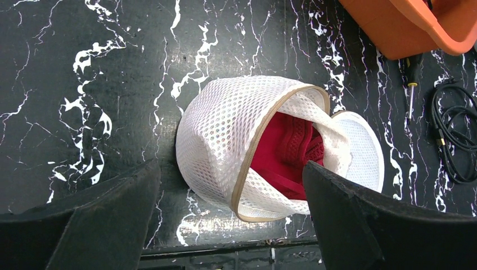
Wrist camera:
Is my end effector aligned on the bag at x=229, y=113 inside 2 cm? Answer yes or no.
Yes
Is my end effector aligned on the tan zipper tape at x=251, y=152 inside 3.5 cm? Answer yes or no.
Yes
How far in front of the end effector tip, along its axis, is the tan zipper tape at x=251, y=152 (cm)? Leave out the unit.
1.4
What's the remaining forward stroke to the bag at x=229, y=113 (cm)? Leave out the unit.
5.5
